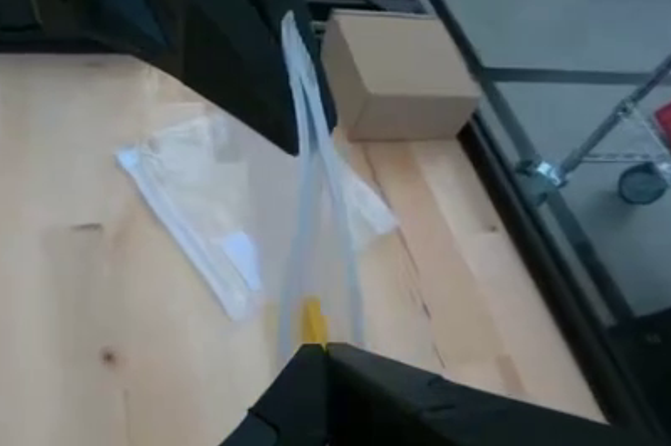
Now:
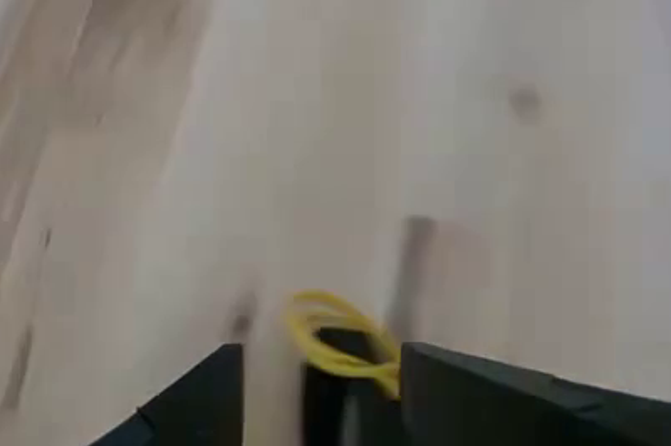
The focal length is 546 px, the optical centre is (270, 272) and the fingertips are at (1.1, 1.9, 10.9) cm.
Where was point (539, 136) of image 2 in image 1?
[129, 374]
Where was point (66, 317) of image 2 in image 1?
out of view
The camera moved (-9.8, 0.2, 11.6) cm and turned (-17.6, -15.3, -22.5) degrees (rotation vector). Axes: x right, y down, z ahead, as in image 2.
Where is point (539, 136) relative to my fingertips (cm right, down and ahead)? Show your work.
Match in image 1: (129, 374)
Lens distortion: small
Without the rotation = (129, 374) rotated by (17.6, 15.3, 22.5) degrees = (280, 176)
Parallax in x = 280 - 539 = -259 px
Pixels from centre = 280 - 270 = 10 px
Depth = (focal length · move right - pixels from centre · move ahead) / parallax = (546 · (-9.8) - 10 · 11.6) / (-259) = (-5350.8 - 116) / (-259) = -5466.8 / (-259) = 21.1 cm
Right of the camera = (x - centre x) · depth / focal length = (539 - 270) · 21.1 / 546 = 10.4 cm
Down from the camera = (y - centre y) · depth / focal length = (136 - 272) · 21.1 / 546 = -5.3 cm
Offset = (right, down, depth) - fingertips = (10.4, -5.3, 21.1) - (1.1, 1.9, 10.9) = (9.3, -7.2, 10.2) cm
Would closing now pinch that exact spot? no
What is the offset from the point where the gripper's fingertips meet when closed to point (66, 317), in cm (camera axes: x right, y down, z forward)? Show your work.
Match in image 1: out of view, so can't triangulate
Estimated depth ≈ 18.3 cm
Right of the camera = (x - centre x) · depth / focal length = (66 - 270) · 18.3 / 546 = -6.8 cm
Down from the camera = (y - centre y) · depth / focal length = (317 - 272) · 18.3 / 546 = 1.5 cm
Offset = (right, down, depth) - fingertips = (-6.8, 1.5, 18.3) - (1.1, 1.9, 10.9) = (-7.9, -0.4, 7.4) cm
Would closing now pinch that exact spot? no
